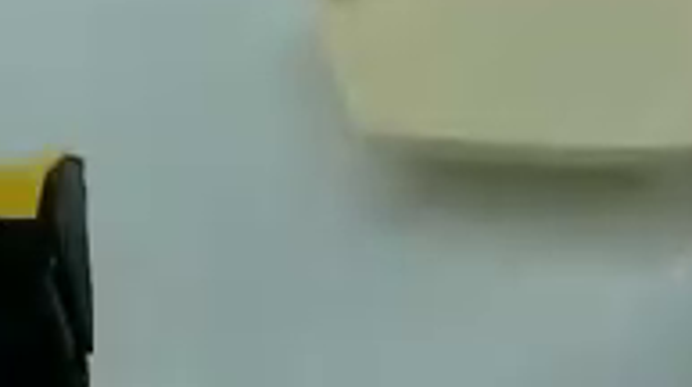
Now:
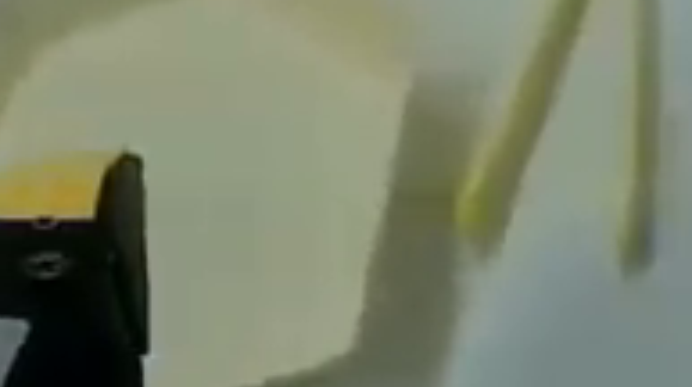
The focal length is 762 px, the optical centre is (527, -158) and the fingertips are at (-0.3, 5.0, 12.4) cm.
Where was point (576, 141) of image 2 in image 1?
out of view
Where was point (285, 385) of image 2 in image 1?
[627, 165]
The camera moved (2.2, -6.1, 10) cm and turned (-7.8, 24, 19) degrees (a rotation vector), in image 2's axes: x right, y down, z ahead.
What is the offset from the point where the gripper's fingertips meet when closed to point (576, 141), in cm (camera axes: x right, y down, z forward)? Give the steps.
Match in image 1: out of view, so can't triangulate
Depth by eye: about 23.0 cm
Right of the camera: about 1.6 cm
Down from the camera: about 9.6 cm
Offset = (right, down, depth) - fingertips = (1.6, 9.6, 23.0) - (-0.3, 5.0, 12.4) = (1.9, 4.6, 10.6) cm
Would the fingertips close on that exact spot? no
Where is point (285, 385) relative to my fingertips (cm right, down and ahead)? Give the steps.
Match in image 1: (627, 165)
Lens distortion: too large to triangulate
Depth by eye: about 16.6 cm
Right of the camera: about -6.8 cm
Down from the camera: about 15.3 cm
Offset = (right, down, depth) - fingertips = (-6.8, 15.3, 16.6) - (-0.3, 5.0, 12.4) = (-6.5, 10.3, 4.2) cm
Would the fingertips close on that exact spot? no
